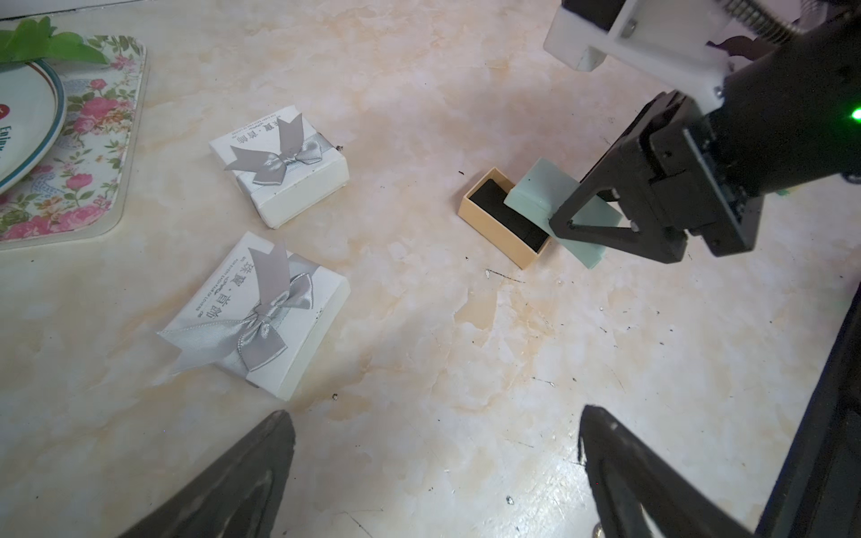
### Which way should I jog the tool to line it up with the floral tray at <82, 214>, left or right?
left

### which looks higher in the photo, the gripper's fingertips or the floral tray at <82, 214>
the floral tray at <82, 214>

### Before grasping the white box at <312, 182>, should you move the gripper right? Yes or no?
no

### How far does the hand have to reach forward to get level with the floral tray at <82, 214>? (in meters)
0.148 m

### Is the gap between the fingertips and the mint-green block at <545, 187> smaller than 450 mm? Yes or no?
yes

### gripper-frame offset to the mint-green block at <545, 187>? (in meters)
right by 0.087 m, up by 0.027 m, forward by 0.172 m

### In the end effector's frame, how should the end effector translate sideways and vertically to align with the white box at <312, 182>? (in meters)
left by 0.095 m, up by 0.031 m

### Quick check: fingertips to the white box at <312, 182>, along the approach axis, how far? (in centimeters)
17.1 cm

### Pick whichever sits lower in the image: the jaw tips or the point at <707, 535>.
the point at <707, 535>

